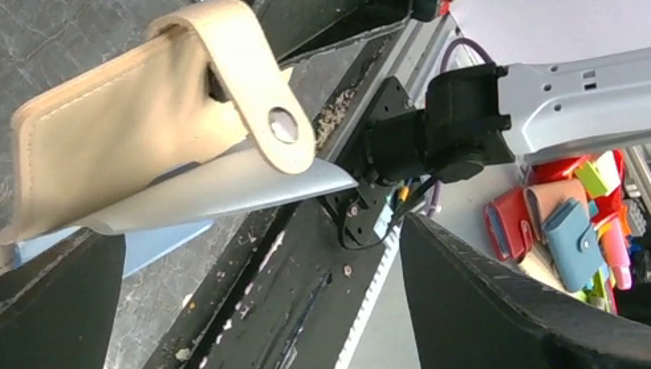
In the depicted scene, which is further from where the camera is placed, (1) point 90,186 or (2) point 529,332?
(1) point 90,186

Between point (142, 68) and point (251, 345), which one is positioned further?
point (251, 345)

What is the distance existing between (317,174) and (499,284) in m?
0.06

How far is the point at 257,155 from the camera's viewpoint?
0.14 metres

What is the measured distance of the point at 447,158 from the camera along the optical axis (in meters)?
0.51

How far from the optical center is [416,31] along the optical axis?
0.71 m

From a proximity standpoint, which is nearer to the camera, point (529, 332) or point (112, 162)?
point (529, 332)

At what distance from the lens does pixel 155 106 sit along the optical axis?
14.4cm

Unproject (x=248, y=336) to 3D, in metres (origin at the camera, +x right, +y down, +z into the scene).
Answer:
(-0.058, 0.113, 0.431)

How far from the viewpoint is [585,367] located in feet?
0.22

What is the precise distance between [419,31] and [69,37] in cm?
47.1

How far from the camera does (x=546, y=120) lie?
0.46 metres

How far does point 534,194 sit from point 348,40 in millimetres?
673

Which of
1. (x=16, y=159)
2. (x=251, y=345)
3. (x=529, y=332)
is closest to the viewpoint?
(x=529, y=332)

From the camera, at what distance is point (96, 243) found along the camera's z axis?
12.0 centimetres

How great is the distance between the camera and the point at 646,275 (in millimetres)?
3613

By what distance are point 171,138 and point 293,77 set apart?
1.223 ft

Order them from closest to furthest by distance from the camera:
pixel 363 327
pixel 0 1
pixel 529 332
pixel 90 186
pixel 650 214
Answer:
pixel 529 332
pixel 90 186
pixel 0 1
pixel 363 327
pixel 650 214

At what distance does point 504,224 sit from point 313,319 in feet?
1.18

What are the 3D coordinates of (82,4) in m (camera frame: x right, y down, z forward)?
(-0.165, -0.122, 0.371)

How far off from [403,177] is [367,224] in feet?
0.19

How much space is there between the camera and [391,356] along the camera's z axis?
1.829 ft

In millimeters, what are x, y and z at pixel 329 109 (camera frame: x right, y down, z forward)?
(3, -73, 559)
